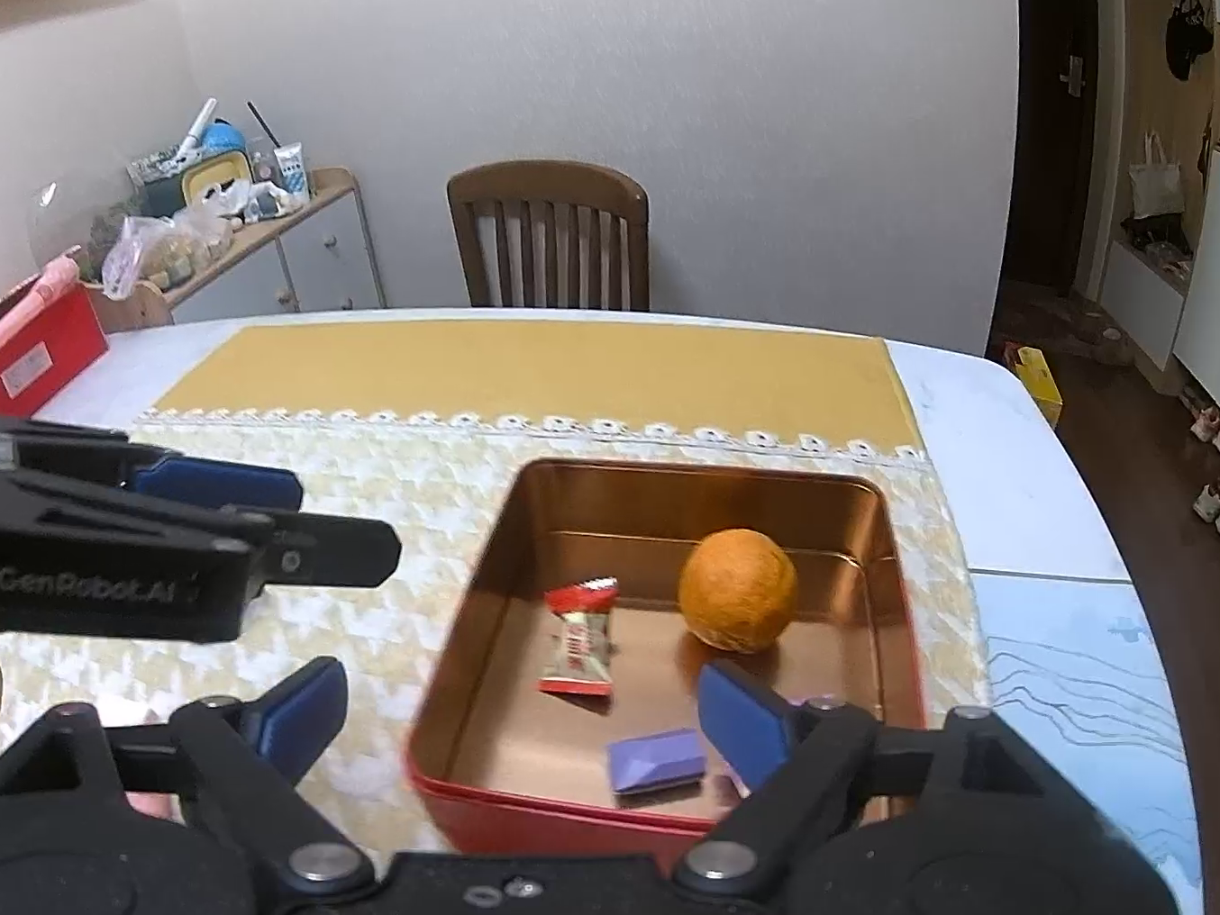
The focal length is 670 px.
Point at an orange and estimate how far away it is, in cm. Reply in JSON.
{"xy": [737, 578], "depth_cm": 26.9}
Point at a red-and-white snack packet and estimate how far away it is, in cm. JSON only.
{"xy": [577, 667], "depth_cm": 29.2}
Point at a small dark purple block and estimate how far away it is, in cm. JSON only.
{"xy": [672, 756], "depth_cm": 24.6}
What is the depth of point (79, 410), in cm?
64.6
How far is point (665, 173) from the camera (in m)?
1.088
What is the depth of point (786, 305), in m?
1.190
